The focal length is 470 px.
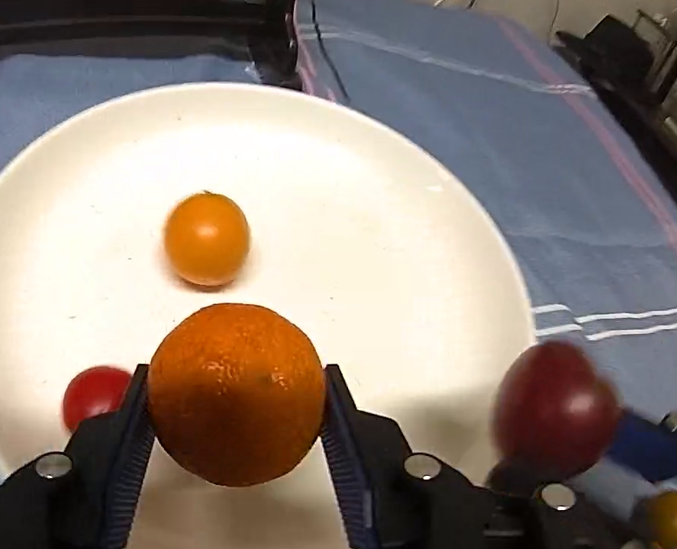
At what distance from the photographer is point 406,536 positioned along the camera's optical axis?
0.225 ft

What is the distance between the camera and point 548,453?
0.112m

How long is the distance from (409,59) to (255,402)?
41.5cm

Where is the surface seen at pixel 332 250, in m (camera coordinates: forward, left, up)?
(0.239, 0.003, 0.012)

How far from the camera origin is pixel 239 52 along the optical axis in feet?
1.120

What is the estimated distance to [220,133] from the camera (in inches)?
9.92

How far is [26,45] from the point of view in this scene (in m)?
0.268

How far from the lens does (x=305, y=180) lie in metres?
0.260

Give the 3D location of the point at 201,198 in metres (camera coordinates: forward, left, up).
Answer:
(0.188, 0.056, 0.032)

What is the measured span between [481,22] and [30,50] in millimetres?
567

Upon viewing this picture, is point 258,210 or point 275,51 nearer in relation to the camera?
point 258,210

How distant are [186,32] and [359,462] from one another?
12.53 inches

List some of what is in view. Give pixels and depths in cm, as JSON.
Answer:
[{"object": "small orange fruit", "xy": [207, 239], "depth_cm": 18.2}, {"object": "framed round screen", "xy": [59, 15], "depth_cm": 24.6}, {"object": "white plate", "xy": [434, 249], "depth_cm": 25.0}, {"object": "red tomato", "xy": [95, 398], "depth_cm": 13.1}]

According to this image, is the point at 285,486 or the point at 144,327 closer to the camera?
the point at 285,486

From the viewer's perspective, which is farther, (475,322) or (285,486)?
(475,322)

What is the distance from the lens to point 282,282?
21.8 cm

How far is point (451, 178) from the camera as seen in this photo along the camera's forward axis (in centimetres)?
25.6

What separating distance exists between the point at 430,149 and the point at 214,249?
21.1 centimetres
